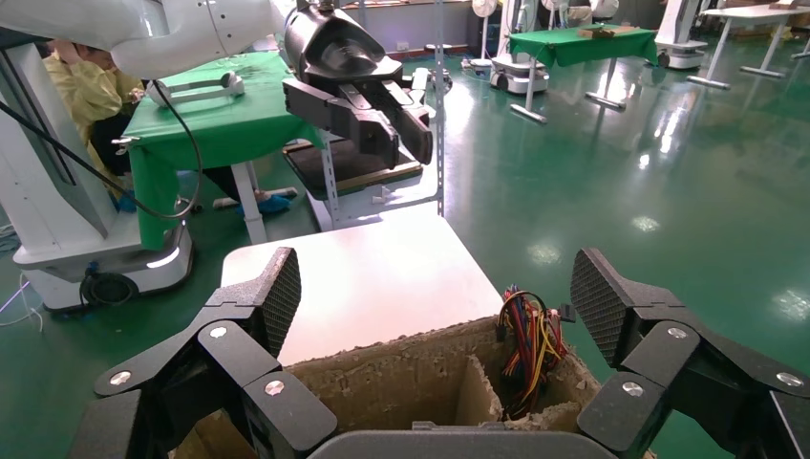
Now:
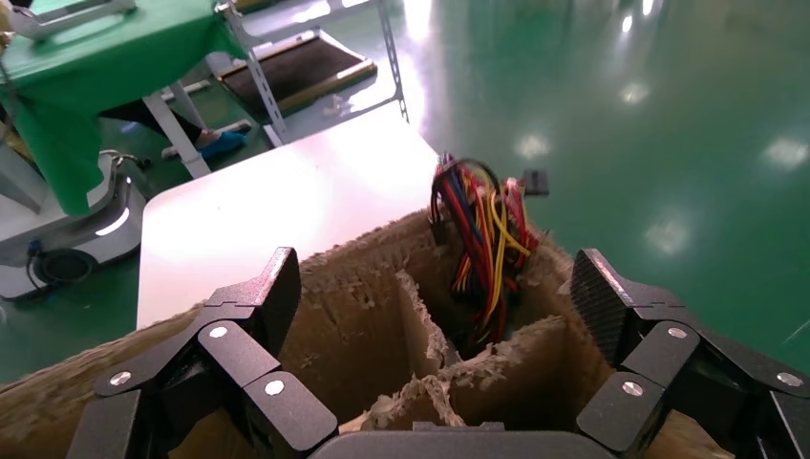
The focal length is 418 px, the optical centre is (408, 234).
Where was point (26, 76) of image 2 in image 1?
[155, 136]
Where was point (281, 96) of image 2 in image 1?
[338, 179]
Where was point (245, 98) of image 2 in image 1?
[305, 172]
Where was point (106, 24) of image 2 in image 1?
[219, 103]
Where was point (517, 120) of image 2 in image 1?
[536, 231]
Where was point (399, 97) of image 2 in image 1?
[439, 197]
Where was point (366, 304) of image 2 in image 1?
[440, 373]
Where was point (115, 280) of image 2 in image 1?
[148, 310]
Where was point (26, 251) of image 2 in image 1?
[84, 269]
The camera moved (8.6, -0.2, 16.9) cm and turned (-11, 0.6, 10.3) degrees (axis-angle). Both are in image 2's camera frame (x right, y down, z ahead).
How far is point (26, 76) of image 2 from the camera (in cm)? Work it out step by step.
In image 1: (155, 136)
Lens distortion: small
With the camera's turn undone = (155, 136) rotated by (11, -0.6, -10.3) degrees = (113, 98)
Parallax in x = 113 − 26 = 87 px
Pixels from centre = 113 − 408 = -295 px
Depth = (focal length × move right − pixels from centre × move ahead) / parallax = (418 × 8.6 − (-295) × 16.9) / 87 = (3594.8 − (-4985.5)) / 87 = 8580.3 / 87 = 98.6 cm
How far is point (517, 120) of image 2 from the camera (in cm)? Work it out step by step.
In image 1: (536, 231)
Lens distortion: small
With the camera's turn undone = (536, 231) rotated by (11, -0.6, -10.3) degrees = (524, 127)
Parallax in x = 524 − 517 = 7 px, too small to triangulate
Depth by eye ≈ 202.1 cm
